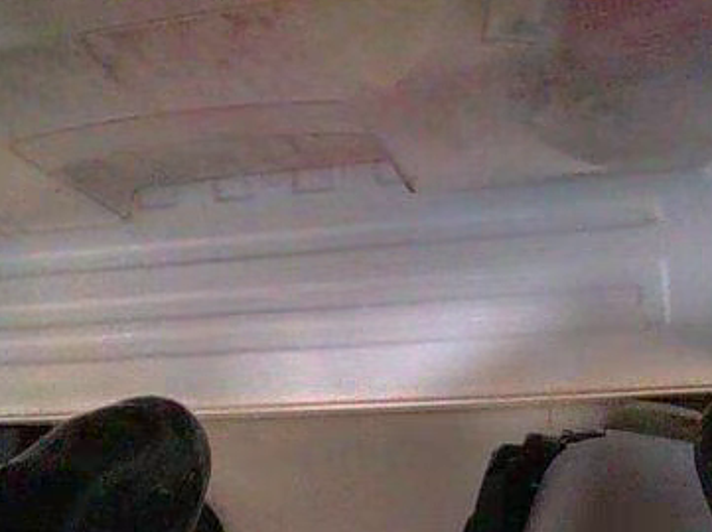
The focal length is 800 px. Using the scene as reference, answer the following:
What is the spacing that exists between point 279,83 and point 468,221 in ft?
0.504

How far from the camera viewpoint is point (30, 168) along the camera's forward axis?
44.8 centimetres

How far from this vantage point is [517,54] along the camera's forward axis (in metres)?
0.333

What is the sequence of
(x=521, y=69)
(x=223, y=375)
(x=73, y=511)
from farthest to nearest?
(x=223, y=375)
(x=521, y=69)
(x=73, y=511)

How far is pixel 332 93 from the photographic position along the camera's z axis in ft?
1.222

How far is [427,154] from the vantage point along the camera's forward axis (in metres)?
0.427

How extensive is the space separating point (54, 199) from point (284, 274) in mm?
141

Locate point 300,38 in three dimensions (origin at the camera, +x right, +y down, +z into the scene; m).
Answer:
(-0.021, -0.089, 0.327)

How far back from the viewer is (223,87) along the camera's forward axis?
368mm

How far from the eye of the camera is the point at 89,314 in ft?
1.747

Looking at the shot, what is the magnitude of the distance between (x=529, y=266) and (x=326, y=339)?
0.420ft

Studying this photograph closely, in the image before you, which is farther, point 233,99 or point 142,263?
point 142,263

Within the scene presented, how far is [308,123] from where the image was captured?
404 millimetres

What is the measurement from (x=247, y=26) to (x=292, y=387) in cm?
23.4

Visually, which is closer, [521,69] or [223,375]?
[521,69]

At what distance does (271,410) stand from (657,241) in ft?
0.828

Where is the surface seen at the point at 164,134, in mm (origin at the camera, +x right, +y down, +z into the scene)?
(-95, -65, 418)

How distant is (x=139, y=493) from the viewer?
0.083m

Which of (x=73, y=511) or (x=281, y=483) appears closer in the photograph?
(x=73, y=511)

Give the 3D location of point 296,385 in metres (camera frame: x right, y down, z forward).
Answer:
(-0.036, 0.072, 0.484)

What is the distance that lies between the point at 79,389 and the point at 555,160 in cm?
32.9

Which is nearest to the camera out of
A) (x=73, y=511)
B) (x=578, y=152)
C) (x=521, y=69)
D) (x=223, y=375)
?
(x=73, y=511)

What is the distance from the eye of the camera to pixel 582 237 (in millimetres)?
449
